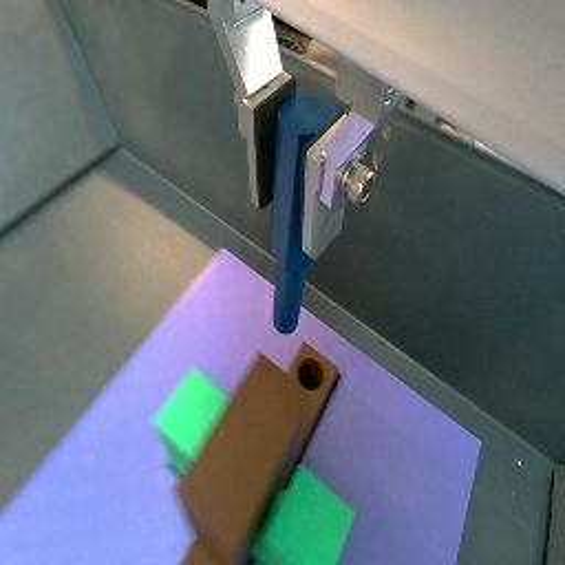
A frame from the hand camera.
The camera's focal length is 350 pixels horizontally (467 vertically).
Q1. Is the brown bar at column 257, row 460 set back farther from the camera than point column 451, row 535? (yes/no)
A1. No.

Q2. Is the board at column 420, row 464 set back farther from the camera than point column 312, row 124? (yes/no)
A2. Yes.

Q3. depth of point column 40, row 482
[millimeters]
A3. 206 mm.

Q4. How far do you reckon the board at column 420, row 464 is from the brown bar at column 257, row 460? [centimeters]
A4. 13.7 cm.

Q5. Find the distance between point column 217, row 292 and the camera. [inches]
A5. 11.2 in.

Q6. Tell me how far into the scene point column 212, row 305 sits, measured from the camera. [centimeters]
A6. 27.7 cm.

